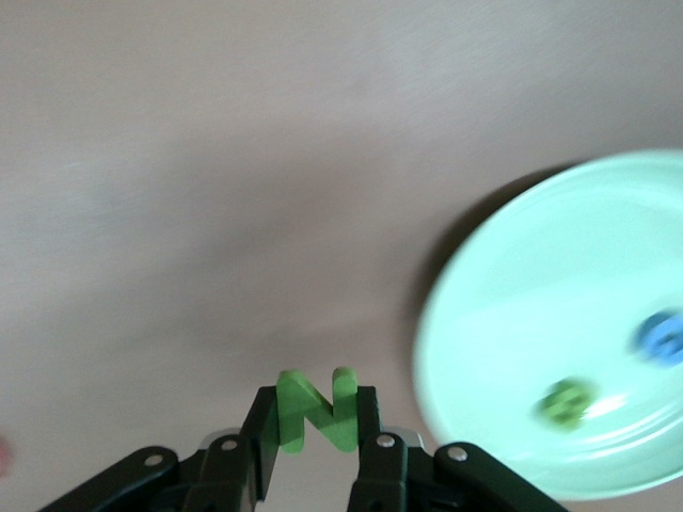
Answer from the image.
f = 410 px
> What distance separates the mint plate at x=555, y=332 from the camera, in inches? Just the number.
9.2
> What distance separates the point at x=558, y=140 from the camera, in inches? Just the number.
8.0
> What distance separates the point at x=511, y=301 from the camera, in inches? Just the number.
9.0
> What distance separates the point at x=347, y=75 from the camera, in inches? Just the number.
7.7
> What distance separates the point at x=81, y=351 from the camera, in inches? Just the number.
9.5
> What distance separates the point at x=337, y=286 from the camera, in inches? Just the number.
9.0
